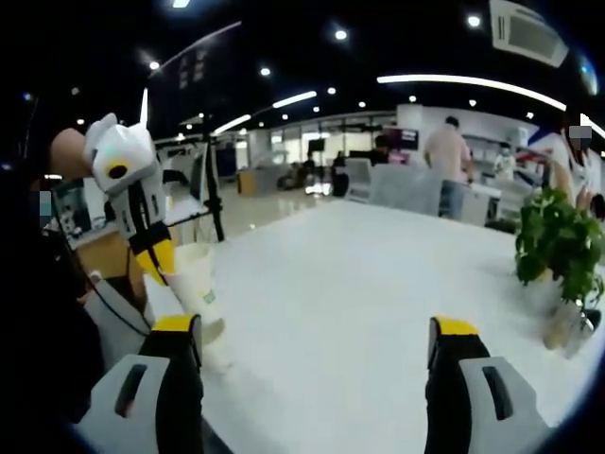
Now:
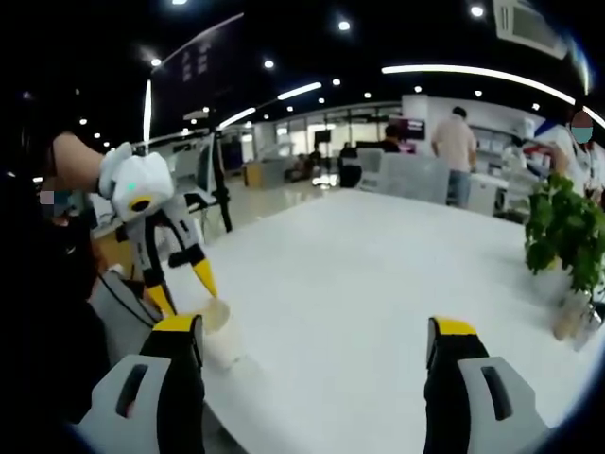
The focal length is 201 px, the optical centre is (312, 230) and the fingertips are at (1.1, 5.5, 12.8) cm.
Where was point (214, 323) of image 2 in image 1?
[206, 336]
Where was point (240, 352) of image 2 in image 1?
[233, 357]
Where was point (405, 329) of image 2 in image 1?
[395, 339]
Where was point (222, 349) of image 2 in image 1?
[215, 355]
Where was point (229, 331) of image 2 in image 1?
[222, 340]
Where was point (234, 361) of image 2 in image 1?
[229, 366]
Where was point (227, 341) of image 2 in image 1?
[220, 347]
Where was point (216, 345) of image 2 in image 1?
[210, 352]
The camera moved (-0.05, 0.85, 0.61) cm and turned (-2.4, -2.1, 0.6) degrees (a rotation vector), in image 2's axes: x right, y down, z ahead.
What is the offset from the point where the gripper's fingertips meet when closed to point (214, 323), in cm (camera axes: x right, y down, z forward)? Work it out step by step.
In image 1: (206, 336)
Lens distortion: too large to triangulate
Depth ≈ 22.0 cm
Right of the camera ≈ -13.0 cm
Down from the camera ≈ 12.3 cm
Offset = (right, down, depth) − fingertips = (-13.0, 12.3, 22.0) − (1.1, 5.5, 12.8) = (-14.1, 6.8, 9.2) cm
Would the fingertips close on that exact spot? no
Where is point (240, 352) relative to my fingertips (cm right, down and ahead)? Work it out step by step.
In image 1: (233, 357)
Lens distortion: too large to triangulate
Depth ≈ 23.8 cm
Right of the camera ≈ -10.4 cm
Down from the camera ≈ 17.7 cm
Offset = (right, down, depth) − fingertips = (-10.4, 17.7, 23.8) − (1.1, 5.5, 12.8) = (-11.5, 12.2, 11.0) cm
Would the fingertips close on that exact spot? no
